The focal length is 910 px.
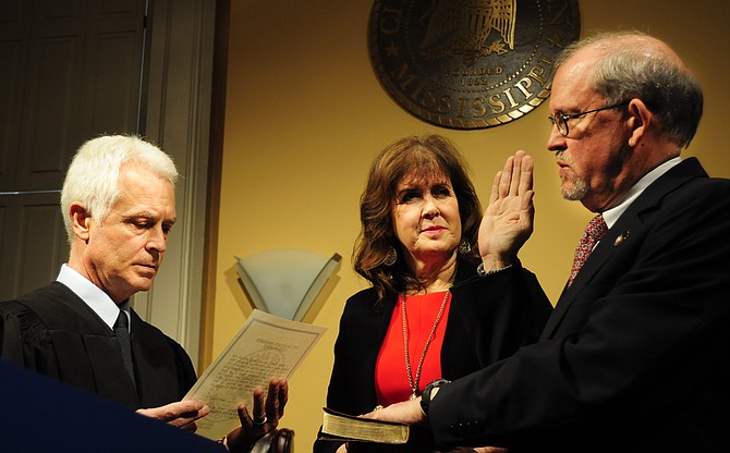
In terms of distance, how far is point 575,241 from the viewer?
394 centimetres

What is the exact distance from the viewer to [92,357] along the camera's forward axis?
2211 mm

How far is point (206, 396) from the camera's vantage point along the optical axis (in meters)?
2.16

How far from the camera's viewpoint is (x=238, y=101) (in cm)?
445

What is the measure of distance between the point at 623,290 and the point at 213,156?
310cm

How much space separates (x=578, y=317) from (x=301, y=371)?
2512mm

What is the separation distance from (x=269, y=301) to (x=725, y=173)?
206cm

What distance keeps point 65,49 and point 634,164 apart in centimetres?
368

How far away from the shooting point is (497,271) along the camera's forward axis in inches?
86.2

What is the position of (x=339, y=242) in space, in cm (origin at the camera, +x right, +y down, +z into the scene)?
(-12, 7, 418)

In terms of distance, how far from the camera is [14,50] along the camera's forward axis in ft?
15.9

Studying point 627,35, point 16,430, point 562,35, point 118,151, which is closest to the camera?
point 16,430

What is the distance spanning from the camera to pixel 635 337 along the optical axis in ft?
5.09

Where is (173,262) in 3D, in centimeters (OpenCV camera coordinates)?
(-89, 17, 425)

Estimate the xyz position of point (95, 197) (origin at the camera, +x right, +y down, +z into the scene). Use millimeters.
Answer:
(-700, -75, 2363)

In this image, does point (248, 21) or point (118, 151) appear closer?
point (118, 151)

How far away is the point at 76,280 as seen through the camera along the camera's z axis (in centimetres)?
231

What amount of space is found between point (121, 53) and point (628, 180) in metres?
3.43

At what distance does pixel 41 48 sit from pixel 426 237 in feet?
9.91

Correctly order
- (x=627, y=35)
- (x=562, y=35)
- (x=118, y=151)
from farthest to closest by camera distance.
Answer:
(x=562, y=35), (x=118, y=151), (x=627, y=35)

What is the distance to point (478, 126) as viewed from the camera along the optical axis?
4.13m

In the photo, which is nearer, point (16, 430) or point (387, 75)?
point (16, 430)
